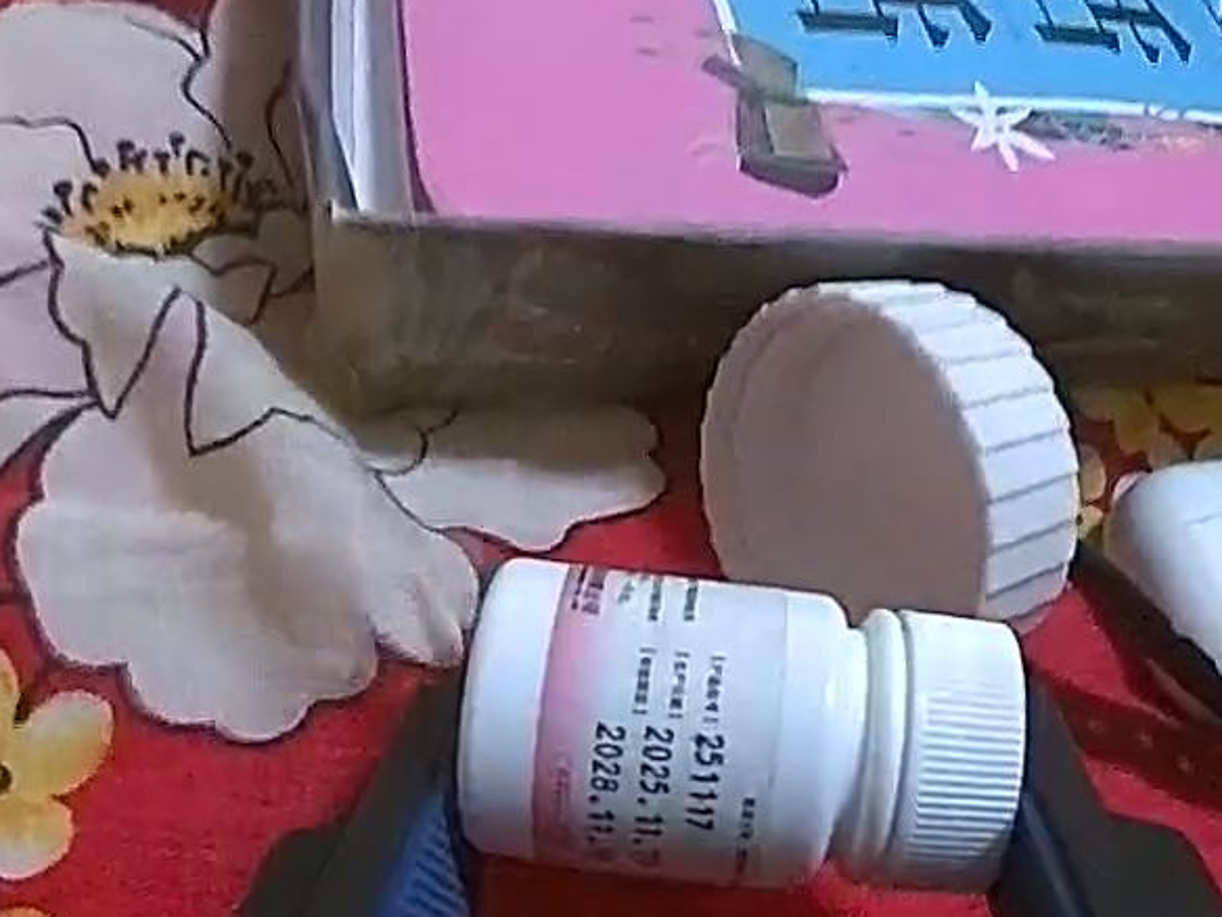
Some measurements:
Which way would a fan aimed from the white ribbed cap seen at 884,434 at the white pill bottle seen at 641,727 push the air, left or right as seen by the camera? Return JSON. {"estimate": "left"}
To stop the white pill bottle seen at 641,727 from being pushed sideways into the white ribbed cap seen at 884,434, which side of the white pill bottle seen at 641,727 should a stopper go on, left or right, as the camera sees it? Return JSON. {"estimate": "right"}
